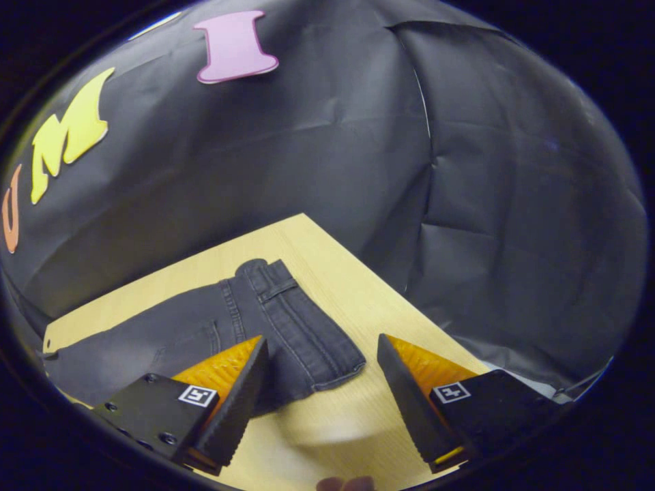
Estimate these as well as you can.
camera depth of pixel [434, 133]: 18.0 inches
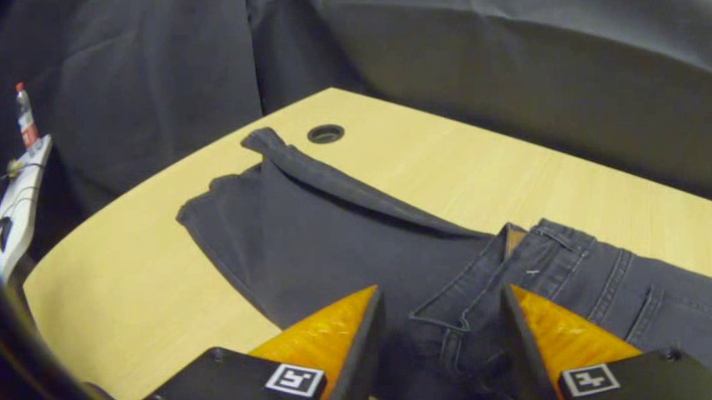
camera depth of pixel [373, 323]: 5.0 inches
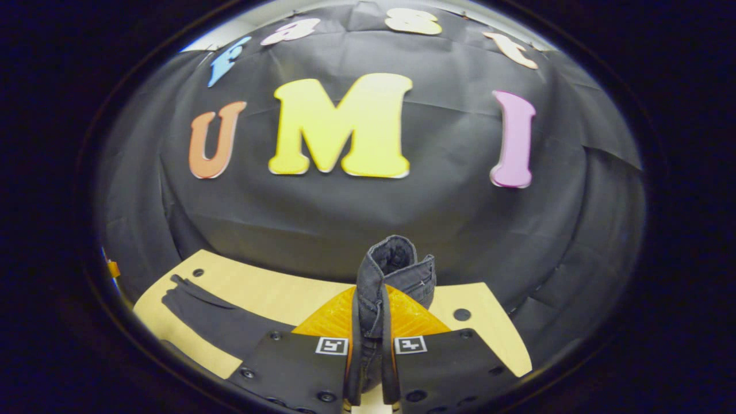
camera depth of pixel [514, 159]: 14.0 inches
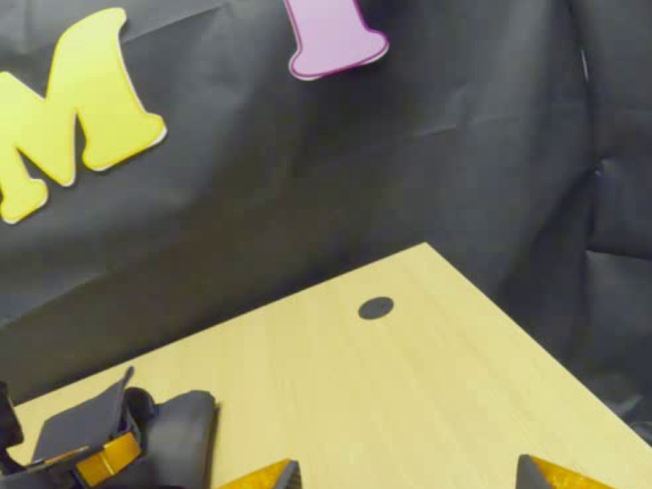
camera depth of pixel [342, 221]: 28.5 inches
